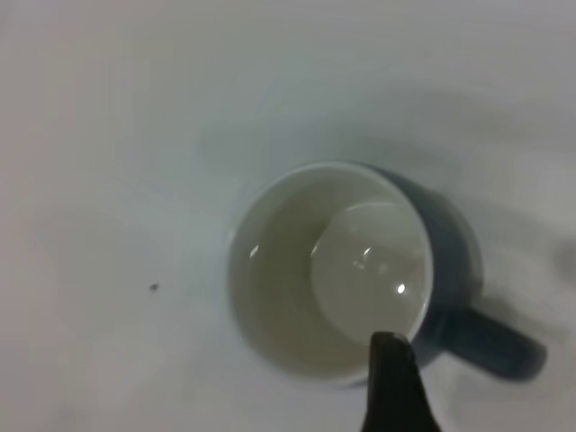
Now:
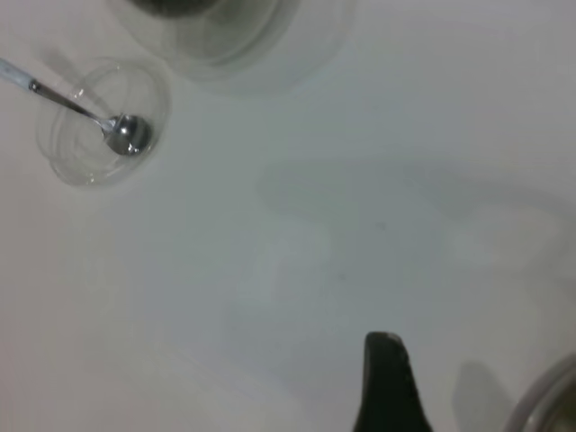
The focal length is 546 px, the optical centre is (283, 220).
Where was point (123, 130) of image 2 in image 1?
out of view
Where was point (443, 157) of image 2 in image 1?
[74, 73]
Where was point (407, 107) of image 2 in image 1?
[50, 46]
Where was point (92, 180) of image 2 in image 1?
out of view
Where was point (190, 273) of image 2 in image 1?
out of view
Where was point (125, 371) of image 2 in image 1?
out of view
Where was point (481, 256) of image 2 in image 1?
[101, 127]
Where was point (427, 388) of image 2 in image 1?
[89, 213]
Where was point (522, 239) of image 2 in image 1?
[117, 109]
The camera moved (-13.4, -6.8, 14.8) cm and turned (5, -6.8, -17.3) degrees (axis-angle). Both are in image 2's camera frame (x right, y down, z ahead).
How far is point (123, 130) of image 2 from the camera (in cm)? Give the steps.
In image 1: out of view, so can't triangulate
Depth ≈ 32.2 cm
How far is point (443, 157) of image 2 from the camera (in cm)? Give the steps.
In image 1: (74, 73)
Lens distortion: small
Corrected for the turn = (74, 73) rotated by (-5, 6.8, 17.3) degrees = (191, 84)
Disparity in x = 191 − 443 = -252 px
Pixels from centre = 191 − 283 = -92 px
Depth = (focal length × move right − pixels from centre × move ahead) / disparity = (546 × (-13.4) − (-92) × 14.8) / (-252) = (-7316.4 − (-1361.6)) / (-252) = -5954.8 / (-252) = 23.6 cm
